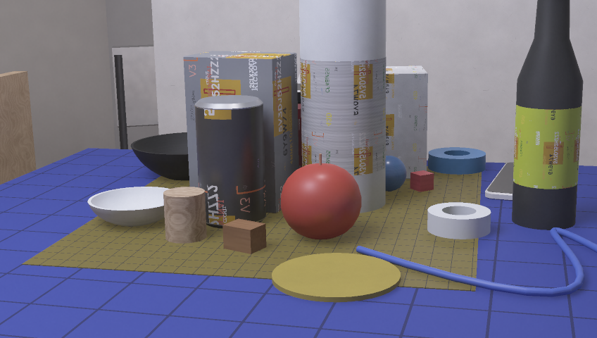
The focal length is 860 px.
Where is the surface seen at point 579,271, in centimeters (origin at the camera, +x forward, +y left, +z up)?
(68.3, -22.2, -8.1)

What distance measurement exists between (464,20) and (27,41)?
343.1 centimetres

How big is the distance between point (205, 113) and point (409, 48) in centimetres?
63.0

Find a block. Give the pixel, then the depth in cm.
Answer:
(422,181), 95.6 cm

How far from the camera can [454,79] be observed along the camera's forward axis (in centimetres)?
136.0

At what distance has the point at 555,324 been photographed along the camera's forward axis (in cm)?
60.0

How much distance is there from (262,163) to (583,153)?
687 millimetres

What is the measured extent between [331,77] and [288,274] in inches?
9.28

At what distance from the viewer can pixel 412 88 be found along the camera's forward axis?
993mm

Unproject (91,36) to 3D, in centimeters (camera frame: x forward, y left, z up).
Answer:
(469.8, 112.6, 71.9)

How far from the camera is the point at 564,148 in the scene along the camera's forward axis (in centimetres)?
79.7

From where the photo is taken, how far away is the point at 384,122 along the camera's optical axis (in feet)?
2.903

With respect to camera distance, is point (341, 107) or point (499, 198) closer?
point (341, 107)

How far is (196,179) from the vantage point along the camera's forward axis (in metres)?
0.913

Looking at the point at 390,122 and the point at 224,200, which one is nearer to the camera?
the point at 224,200

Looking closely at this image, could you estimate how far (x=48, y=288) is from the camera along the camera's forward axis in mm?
688

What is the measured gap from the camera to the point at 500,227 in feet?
2.705

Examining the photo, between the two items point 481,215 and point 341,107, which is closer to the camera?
point 481,215
